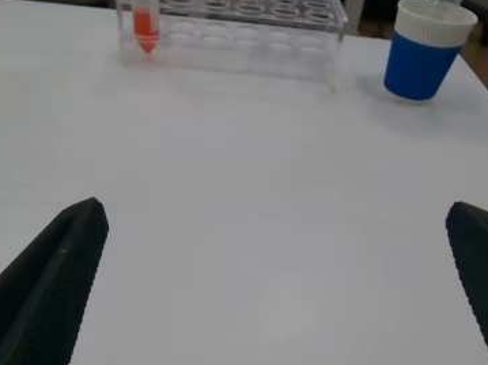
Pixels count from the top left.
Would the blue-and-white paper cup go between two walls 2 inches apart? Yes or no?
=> No.
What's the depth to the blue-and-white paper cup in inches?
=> 17
